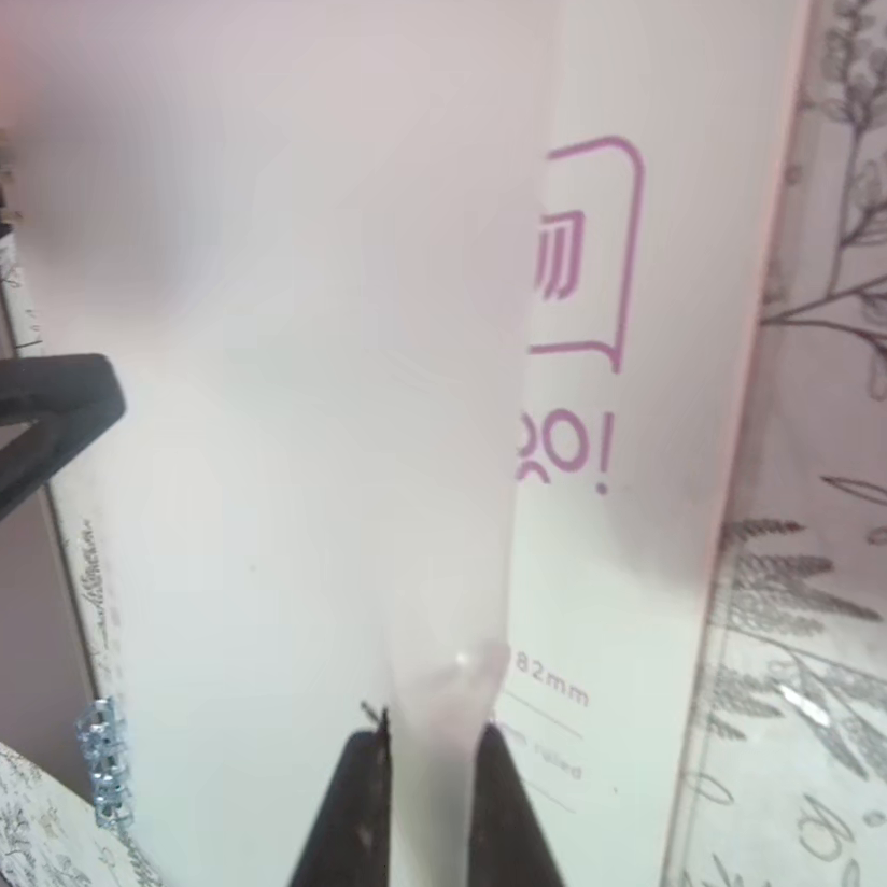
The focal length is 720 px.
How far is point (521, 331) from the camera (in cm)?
12.6
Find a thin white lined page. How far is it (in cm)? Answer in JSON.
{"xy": [292, 233], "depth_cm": 15.4}
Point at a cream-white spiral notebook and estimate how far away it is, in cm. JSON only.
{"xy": [737, 176], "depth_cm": 10.0}
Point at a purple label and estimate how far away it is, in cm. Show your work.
Location: (587, 255)
Endpoints: (537, 246), (635, 256)
Size in pixels = sqrt((635 - 537)**2 + (256 - 246)**2) = 99 px
Physical size ~ 1.6 cm
Depth = focal length * physical size / size in pixels = 720 * 1.6 / 99 = 11.6 cm
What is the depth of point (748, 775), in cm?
11.8
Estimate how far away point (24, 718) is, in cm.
31.8
